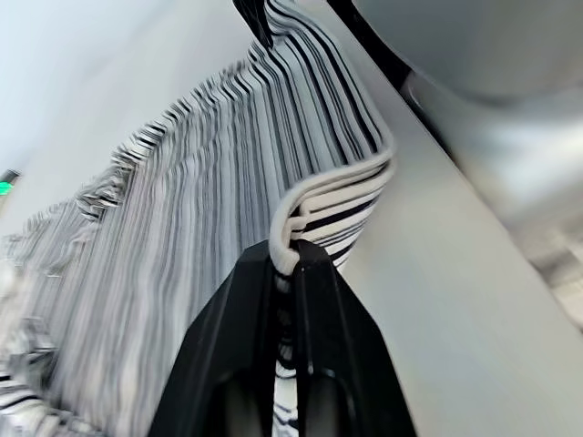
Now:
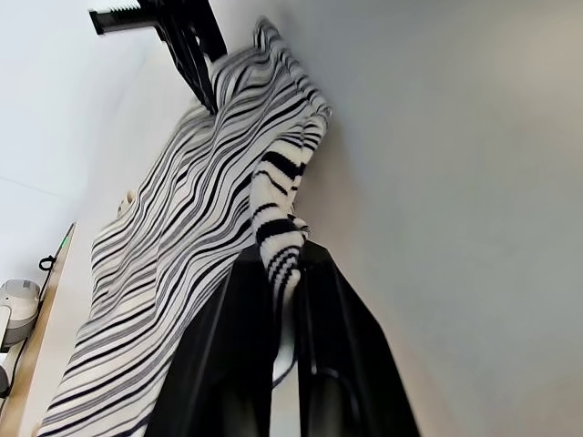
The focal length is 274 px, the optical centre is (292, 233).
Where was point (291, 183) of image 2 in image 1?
moved
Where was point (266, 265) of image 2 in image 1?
on the gripper
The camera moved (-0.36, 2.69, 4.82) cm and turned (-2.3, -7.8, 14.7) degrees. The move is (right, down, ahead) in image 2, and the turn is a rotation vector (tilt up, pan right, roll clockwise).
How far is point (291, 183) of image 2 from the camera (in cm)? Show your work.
In image 1: it moved, so can't triangulate
Estimated depth: about 10.1 cm
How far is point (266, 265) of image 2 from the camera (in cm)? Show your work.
In image 1: it moves with the camera, so can't triangulate
Estimated depth: about 7.0 cm
